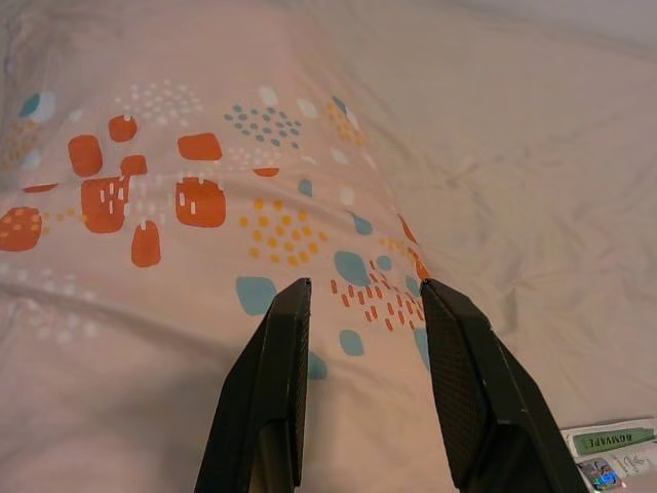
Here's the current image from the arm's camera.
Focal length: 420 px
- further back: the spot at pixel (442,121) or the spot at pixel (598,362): The spot at pixel (442,121)
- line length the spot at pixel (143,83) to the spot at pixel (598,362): 0.482 m
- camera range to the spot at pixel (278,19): 0.476 m
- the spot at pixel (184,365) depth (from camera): 0.227 m
